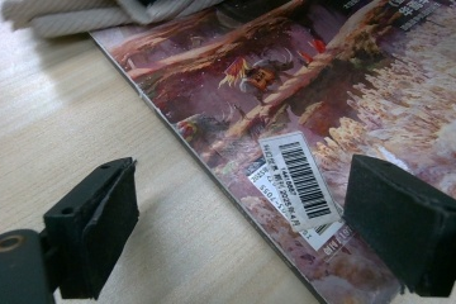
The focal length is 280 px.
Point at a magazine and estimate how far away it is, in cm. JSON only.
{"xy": [352, 75], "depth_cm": 13.6}
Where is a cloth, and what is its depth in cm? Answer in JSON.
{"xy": [57, 18], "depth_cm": 14.7}
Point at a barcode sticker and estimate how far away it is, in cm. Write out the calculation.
Location: (305, 198)
Opposite edges: (279, 135), (318, 226)
Size in the image = sqrt((318 - 279)^2 + (226 - 135)^2) = 99 px
Real size ≈ 3.9 cm
Distance from the camera = focal length * real size / size in the image = 280 * 3.9 / 99 = 11.0 cm
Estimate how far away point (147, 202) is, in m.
0.110
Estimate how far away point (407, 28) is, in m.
0.154
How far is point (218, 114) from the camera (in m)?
0.123
